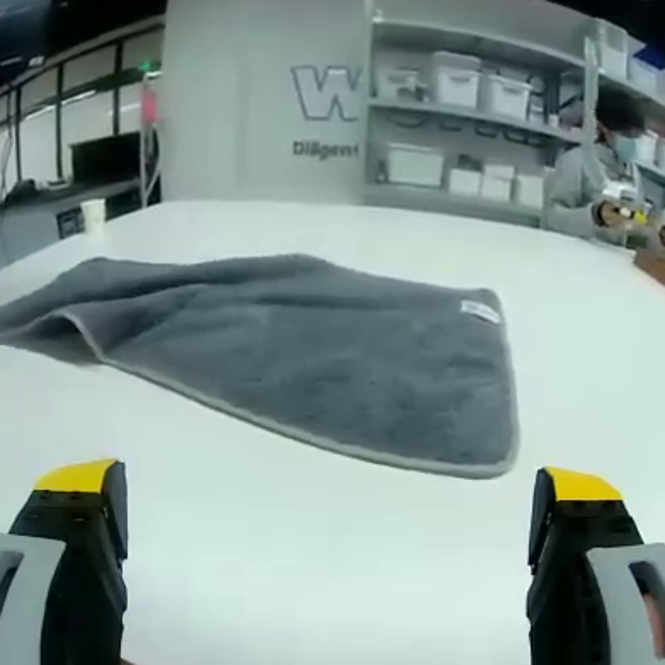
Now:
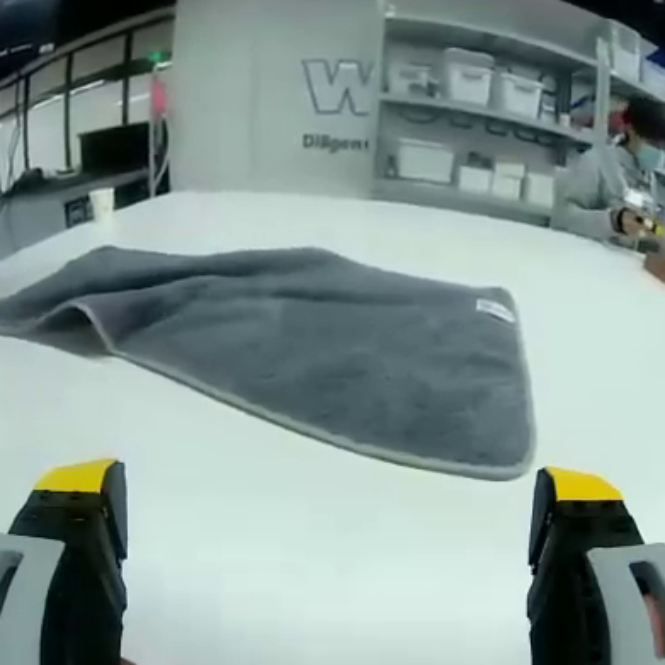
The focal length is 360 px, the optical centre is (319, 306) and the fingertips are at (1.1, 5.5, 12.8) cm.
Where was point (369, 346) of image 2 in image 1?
[356, 350]
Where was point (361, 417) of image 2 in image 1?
[341, 419]
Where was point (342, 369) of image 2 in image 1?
[328, 374]
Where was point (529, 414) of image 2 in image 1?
[513, 413]
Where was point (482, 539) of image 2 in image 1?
[465, 538]
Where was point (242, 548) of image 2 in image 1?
[229, 547]
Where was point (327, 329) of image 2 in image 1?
[314, 334]
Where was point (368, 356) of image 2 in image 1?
[354, 360]
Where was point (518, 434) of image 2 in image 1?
[499, 434]
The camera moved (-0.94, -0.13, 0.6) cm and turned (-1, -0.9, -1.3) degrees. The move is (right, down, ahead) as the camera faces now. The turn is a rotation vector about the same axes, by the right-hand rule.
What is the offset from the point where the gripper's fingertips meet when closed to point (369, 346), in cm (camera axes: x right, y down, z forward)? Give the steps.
Same point in image 1: (356, 350)
Lens distortion: small
Without the rotation = (356, 350) rotated by (1, 0.9, 1.3) degrees = (361, 345)
Disparity in x = 361 - 369 = -8 px, too small to triangulate
Depth ≈ 34.1 cm
Right of the camera = (x - centre x) × depth / focal length = (369 - 319) × 34.1 / 360 = 4.7 cm
Down from the camera = (y - centre y) × depth / focal length = (346 - 306) × 34.1 / 360 = 3.8 cm
From the fingertips = (right, down, depth) - fingertips = (4.7, 3.8, 34.1) - (1.1, 5.5, 12.8) = (3.6, -1.7, 21.3) cm
Between the fingers? no
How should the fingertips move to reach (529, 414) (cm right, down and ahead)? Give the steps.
Same point in image 1: (513, 413)
Lens distortion: too large to triangulate
Depth ≈ 25.3 cm
Right of the camera ≈ 17.5 cm
Down from the camera ≈ 8.9 cm
From the fingertips = (right, down, depth) - fingertips = (17.5, 8.9, 25.3) - (1.1, 5.5, 12.8) = (16.4, 3.4, 12.5) cm
Between the fingers? no
